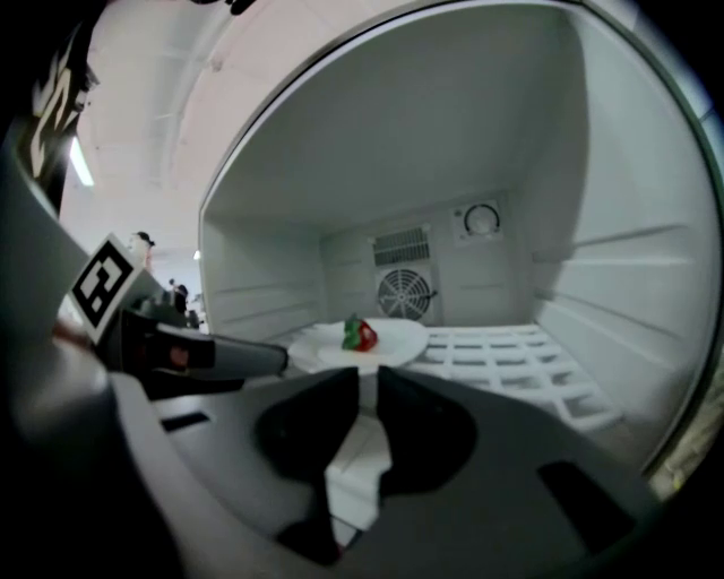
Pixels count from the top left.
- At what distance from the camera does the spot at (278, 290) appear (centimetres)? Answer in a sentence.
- Measured from the camera, the spot at (278, 290) is 26.0 centimeters away.
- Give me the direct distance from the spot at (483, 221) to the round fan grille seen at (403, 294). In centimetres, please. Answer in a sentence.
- Taking depth into account, the spot at (483, 221) and the round fan grille seen at (403, 294) are 14.9 centimeters apart.
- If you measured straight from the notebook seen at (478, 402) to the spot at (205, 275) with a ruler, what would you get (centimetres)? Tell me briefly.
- I can't see the notebook here.
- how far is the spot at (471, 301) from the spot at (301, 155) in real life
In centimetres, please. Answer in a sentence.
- A string stretched from the spot at (301, 155) to the spot at (471, 301) would measure 24.9 centimeters.
